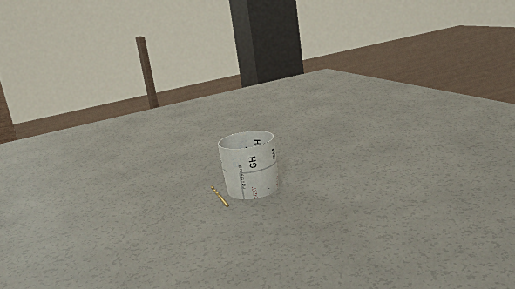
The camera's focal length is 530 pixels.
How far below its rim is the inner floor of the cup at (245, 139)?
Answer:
1.8 inches.
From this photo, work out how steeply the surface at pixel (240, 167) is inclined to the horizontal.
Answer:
89°.
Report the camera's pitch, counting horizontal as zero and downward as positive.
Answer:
18°.
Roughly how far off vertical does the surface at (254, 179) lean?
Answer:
3°.
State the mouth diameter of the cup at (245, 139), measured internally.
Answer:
2.1 inches.
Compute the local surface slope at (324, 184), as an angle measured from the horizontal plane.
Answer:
0°.
